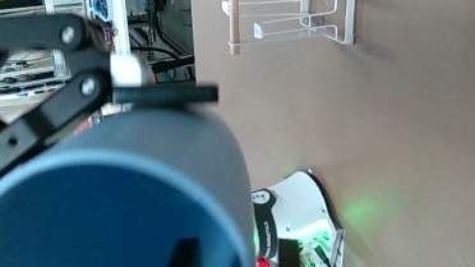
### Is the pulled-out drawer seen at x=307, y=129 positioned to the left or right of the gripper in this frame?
The camera can't see the pulled-out drawer from here.

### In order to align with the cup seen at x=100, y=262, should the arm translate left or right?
left

